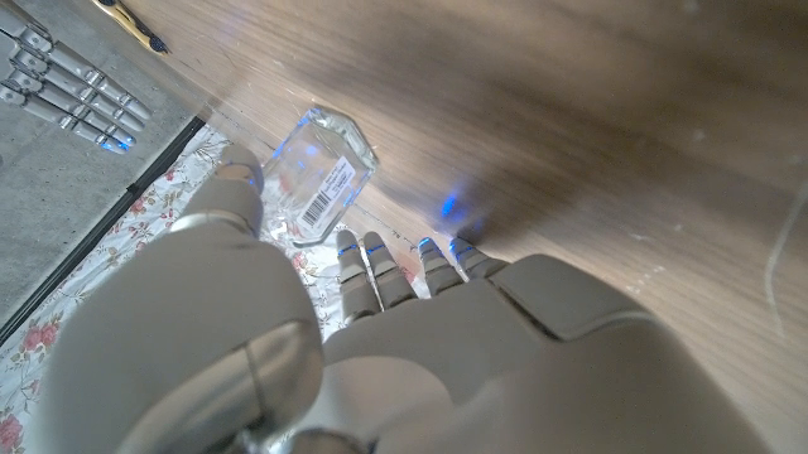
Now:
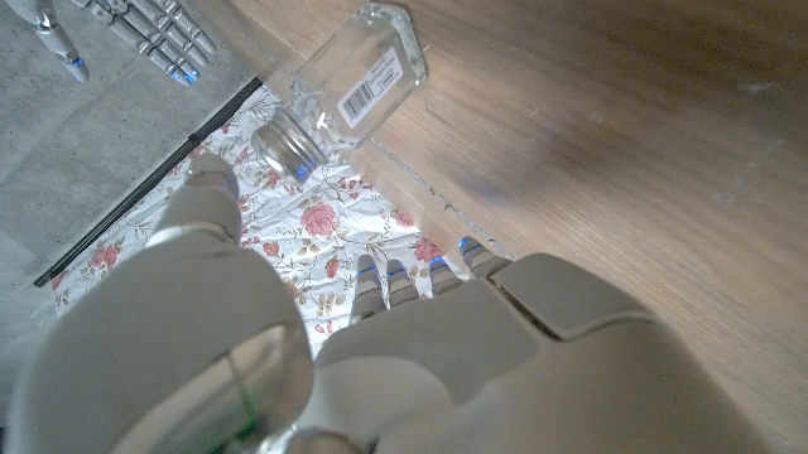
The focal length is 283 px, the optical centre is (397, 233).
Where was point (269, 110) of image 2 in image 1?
[216, 150]
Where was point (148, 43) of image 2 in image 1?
[71, 117]
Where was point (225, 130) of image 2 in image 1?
[169, 177]
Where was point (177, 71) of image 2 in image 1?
[109, 140]
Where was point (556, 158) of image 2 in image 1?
[501, 236]
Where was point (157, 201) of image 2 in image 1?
[98, 264]
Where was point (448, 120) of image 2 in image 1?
[403, 192]
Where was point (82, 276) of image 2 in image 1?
[15, 364]
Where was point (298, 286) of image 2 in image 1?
hidden
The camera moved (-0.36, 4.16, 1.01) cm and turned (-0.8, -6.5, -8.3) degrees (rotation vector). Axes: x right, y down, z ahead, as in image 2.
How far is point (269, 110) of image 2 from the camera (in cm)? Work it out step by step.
Same point in image 1: (216, 150)
Lens distortion: small, but non-square pixels can throw off triangulation
Estimated depth ≈ 81.5 cm
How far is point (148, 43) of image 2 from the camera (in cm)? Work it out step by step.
Same point in image 1: (71, 117)
Lens distortion: small, but non-square pixels can throw off triangulation
Estimated depth ≈ 36.4 cm
